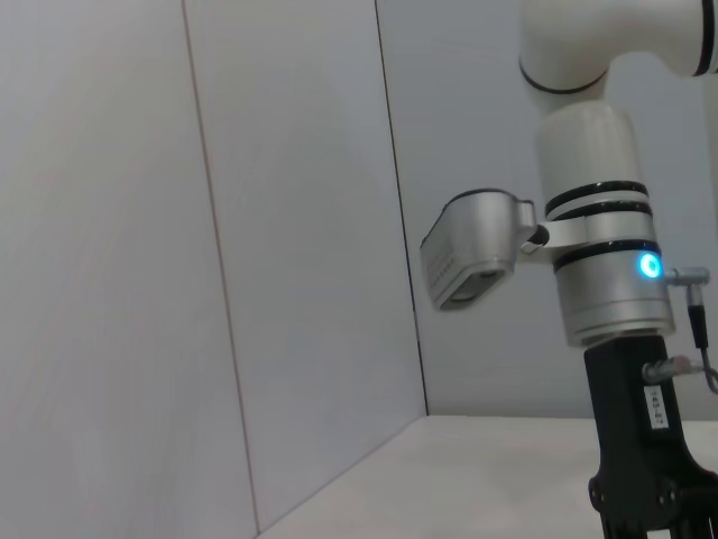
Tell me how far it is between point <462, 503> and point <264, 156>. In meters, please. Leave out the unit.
0.388
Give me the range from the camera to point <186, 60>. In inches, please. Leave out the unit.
24.0
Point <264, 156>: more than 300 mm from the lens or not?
yes
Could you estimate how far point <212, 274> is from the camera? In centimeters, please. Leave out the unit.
61.2
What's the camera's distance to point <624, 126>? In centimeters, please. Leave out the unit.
43.8
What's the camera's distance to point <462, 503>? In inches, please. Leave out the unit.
25.2
